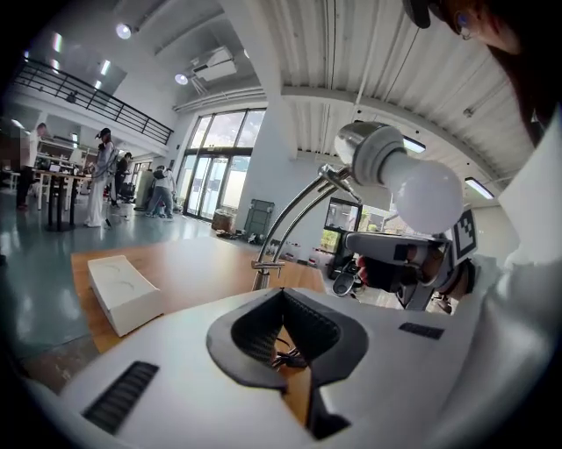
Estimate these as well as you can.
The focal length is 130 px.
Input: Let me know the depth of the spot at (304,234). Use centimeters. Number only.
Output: 341.8
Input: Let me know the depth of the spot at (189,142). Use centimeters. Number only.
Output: 457.6
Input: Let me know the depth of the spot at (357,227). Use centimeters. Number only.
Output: 340.2
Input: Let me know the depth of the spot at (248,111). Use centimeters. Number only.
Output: 409.0
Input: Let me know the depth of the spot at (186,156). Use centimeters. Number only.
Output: 463.3
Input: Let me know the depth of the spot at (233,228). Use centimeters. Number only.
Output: 381.4
